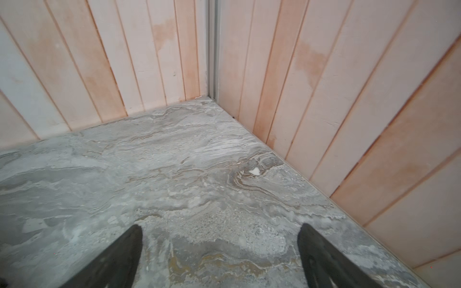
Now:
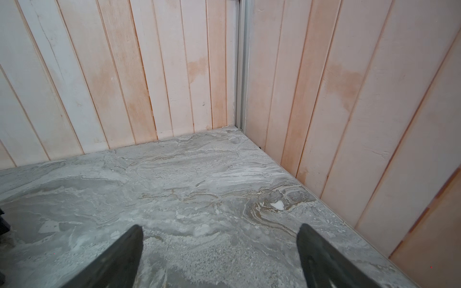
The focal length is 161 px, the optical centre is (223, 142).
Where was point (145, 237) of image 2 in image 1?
[144, 216]
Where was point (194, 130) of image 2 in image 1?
[166, 103]
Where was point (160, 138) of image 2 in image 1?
[130, 114]
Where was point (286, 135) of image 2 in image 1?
[259, 106]
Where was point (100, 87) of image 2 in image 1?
[42, 58]
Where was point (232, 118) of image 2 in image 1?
[204, 88]
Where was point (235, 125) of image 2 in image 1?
[208, 95]
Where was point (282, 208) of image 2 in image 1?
[258, 173]
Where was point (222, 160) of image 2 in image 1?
[201, 134]
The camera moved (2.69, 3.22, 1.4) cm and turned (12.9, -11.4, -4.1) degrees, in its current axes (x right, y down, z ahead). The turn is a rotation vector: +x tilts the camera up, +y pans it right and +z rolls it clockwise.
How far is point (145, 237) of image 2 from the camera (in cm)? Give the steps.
Match in image 1: (144, 216)
Lens distortion: small, but non-square pixels can throw off triangulation
Estimated depth ~ 23.6 cm
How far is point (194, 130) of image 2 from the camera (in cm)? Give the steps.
Match in image 1: (166, 103)
Lens distortion: small
Without the rotation = (166, 103) rotated by (-12.9, 11.4, 4.1) degrees = (203, 138)
Disparity in x = 203 - 194 = 9 px, too small to triangulate
Estimated depth ~ 52.0 cm
